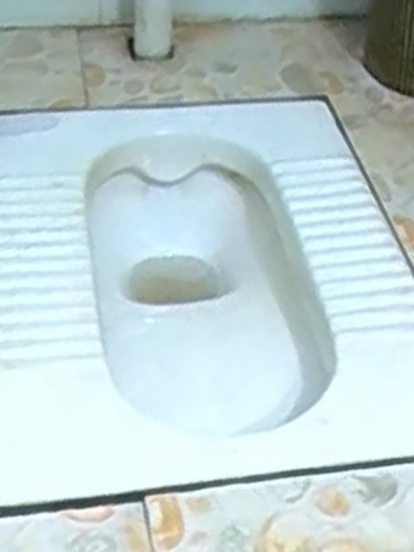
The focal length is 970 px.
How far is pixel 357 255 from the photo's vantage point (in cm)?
99.7

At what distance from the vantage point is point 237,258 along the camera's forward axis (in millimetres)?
1187

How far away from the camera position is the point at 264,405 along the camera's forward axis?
93.7cm

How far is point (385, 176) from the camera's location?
3.588 ft

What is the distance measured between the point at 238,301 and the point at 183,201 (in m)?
0.16

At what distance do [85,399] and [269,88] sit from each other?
0.54 metres

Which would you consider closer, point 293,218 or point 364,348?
point 364,348

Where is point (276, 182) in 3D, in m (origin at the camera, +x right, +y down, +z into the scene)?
(0.077, -0.104, 1.075)

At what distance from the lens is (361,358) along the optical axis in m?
0.88

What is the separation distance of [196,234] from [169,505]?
0.50m

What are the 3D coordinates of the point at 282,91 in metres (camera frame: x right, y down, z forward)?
(0.096, -0.236, 1.227)

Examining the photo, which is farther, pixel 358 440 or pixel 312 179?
pixel 312 179

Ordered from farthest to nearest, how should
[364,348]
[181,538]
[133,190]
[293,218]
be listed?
[133,190] > [293,218] > [364,348] > [181,538]

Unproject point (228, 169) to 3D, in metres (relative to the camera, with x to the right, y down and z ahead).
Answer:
(0.026, -0.130, 1.174)

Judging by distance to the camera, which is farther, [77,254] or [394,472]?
[77,254]

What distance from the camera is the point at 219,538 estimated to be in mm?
749

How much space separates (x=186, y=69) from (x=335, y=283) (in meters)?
0.42

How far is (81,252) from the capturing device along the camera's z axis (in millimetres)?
973

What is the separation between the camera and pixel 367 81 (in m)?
1.26

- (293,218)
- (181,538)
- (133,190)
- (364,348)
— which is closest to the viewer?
(181,538)

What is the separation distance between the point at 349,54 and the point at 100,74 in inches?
13.58

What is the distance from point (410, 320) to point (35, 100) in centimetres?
53.4

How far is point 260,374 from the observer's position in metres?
0.97
